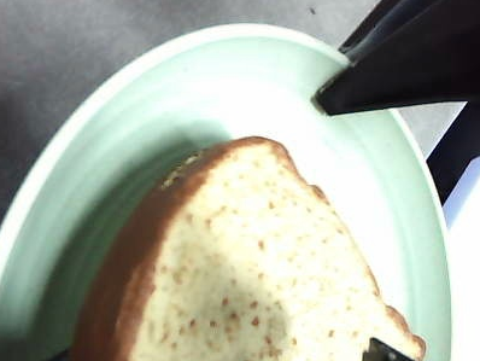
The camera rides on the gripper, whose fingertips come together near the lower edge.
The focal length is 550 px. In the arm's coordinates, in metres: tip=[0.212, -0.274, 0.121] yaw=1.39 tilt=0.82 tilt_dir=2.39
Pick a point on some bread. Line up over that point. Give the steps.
Bread: at (234, 309)
Going straight down, the gripper lands at: (227, 357)
Error right in the picture ≈ 0.000 m
Error up in the picture ≈ 0.011 m
Picture right, in the arm's axes = (cos(yaw), sin(yaw)) = (cos(1.39), sin(1.39)) = (0.180, 0.984)
Picture up, in the arm's axes = (-sin(yaw), cos(yaw)) = (-0.984, 0.180)
Move = error right · picture right + error up · picture up = 0.000 · (0.180, 0.984) + 0.011 · (-0.984, 0.180) = (-0.011, 0.002) m
New position = tip + move = (0.212, -0.274) + (-0.011, 0.002) = (0.201, -0.272) m
Length of the move = √((-0.011)² + 0.002²) = 0.011 m
Lined up before moving (within 0.02 m)? 0.011 < 0.02, so yes
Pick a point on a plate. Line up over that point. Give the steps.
Plate: at (226, 82)
Going straight down, the gripper lands at: (227, 357)
Error right in the picture ≈ 0.004 m
Error up in the picture ≈ 0.081 m
Picture right, in the arm's axes = (cos(yaw), sin(yaw)) = (cos(1.39), sin(1.39)) = (0.180, 0.984)
Picture up, in the arm's axes = (-sin(yaw), cos(yaw)) = (-0.984, 0.180)
Move = error right · picture right + error up · picture up = 0.004 · (0.180, 0.984) + 0.081 · (-0.984, 0.180) = (-0.079, 0.019) m
New position = tip + move = (0.212, -0.274) + (-0.079, 0.019) = (0.133, -0.255) m
Length of the move = √((-0.079)² + 0.019²) = 0.081 m
Lined up before moving (within 0.02 m)? 0.081 ≥ 0.02, so no
